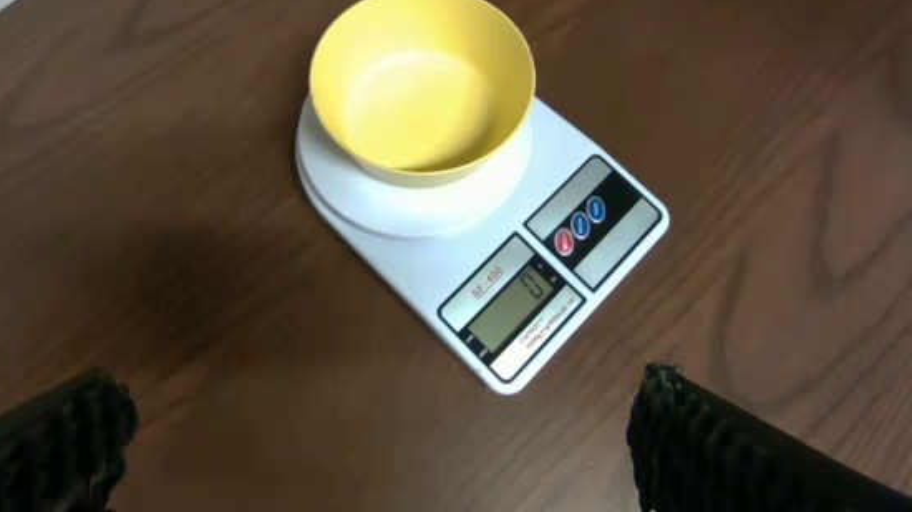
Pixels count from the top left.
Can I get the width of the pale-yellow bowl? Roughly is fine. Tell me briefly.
From the image, the width of the pale-yellow bowl is estimated at 12 cm.
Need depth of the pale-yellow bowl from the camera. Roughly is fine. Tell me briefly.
Measured from the camera, the pale-yellow bowl is 33 cm away.
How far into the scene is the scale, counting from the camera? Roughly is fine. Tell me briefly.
Looking through the camera, the scale is about 31 cm away.
